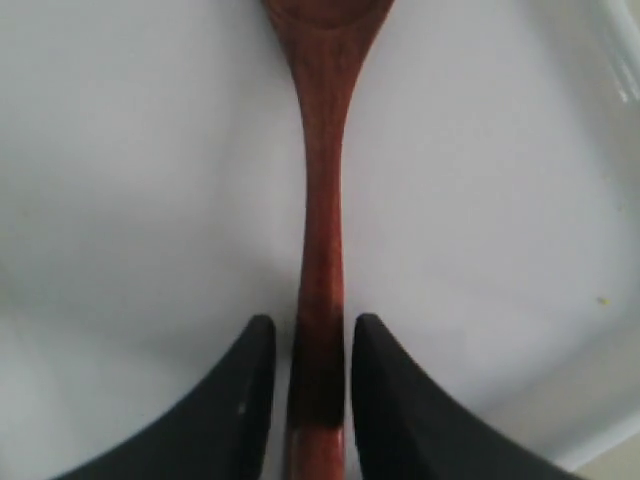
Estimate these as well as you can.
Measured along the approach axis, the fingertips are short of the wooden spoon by 0.028 metres.
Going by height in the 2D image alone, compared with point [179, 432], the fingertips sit higher.
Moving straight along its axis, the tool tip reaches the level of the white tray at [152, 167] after 0.028 metres.
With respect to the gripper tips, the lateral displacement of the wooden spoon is 0.003 metres to the right.
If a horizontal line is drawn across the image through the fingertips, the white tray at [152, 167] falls above it.
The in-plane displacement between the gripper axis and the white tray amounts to 0.043 metres to the left and 0.039 metres up.
